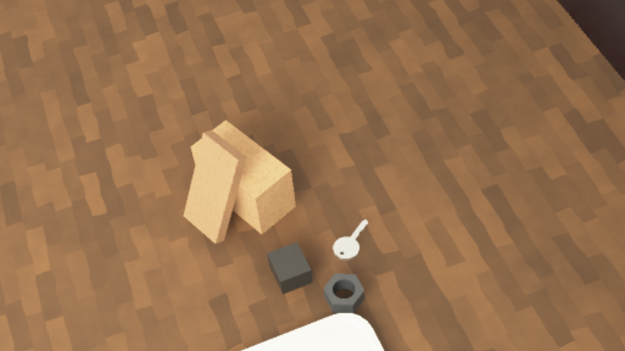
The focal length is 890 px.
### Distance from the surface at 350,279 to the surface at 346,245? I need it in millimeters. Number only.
49

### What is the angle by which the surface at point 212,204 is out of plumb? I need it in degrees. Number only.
27

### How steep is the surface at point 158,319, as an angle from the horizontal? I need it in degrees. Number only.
0

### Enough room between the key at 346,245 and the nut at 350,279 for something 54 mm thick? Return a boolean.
false

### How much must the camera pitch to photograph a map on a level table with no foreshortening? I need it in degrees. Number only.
38

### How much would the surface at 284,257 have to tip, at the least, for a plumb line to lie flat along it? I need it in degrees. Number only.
90

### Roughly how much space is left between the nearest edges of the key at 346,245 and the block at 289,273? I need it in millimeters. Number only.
31

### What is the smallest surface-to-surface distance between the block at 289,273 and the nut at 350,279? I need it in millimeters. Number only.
18

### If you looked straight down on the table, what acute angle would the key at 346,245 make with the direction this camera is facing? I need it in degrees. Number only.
21

